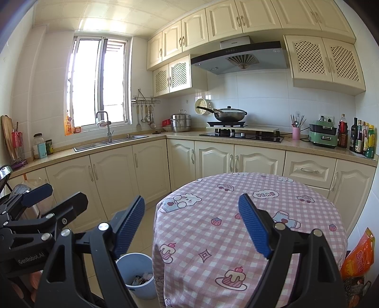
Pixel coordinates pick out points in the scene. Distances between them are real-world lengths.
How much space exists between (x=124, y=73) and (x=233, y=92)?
5.026 feet

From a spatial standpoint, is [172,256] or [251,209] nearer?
[251,209]

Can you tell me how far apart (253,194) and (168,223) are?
290 millimetres

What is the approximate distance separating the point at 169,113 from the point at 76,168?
1.695 m

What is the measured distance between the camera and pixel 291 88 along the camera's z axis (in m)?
1.101

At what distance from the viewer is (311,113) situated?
1.023m

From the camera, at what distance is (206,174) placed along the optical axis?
4.485ft

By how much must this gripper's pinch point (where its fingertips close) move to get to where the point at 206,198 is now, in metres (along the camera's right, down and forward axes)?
(0.048, 0.090, 0.321)

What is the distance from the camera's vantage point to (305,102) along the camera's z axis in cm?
104.4

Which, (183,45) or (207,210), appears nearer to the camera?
(207,210)

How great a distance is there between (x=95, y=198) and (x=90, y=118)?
3.415 feet

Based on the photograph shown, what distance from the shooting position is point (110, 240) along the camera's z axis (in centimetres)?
6.8

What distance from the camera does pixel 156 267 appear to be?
12.21 inches

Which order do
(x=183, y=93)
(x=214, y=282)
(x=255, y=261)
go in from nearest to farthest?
(x=214, y=282), (x=255, y=261), (x=183, y=93)

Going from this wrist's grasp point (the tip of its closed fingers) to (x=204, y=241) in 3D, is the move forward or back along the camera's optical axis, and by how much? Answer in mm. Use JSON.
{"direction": "forward", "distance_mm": 145}

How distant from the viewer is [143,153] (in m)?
1.410

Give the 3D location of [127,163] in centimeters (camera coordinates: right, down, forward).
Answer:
(-59.5, 5.0, 129.3)

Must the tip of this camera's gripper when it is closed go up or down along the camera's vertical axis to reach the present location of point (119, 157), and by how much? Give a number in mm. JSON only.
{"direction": "up", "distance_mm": 49}

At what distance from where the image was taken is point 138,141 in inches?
53.23

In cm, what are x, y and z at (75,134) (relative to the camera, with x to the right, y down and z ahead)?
(-133.1, -28.1, 128.2)

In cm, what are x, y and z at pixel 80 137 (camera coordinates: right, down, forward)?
(-128.8, -24.8, 133.2)

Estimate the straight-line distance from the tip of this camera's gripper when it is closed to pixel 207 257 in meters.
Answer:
0.184

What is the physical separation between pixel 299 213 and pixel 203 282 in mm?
319

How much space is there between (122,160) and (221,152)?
88.5 centimetres

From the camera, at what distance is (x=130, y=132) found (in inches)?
73.08

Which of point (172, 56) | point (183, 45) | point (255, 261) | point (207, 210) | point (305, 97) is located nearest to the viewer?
point (255, 261)

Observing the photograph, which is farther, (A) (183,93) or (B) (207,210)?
(A) (183,93)
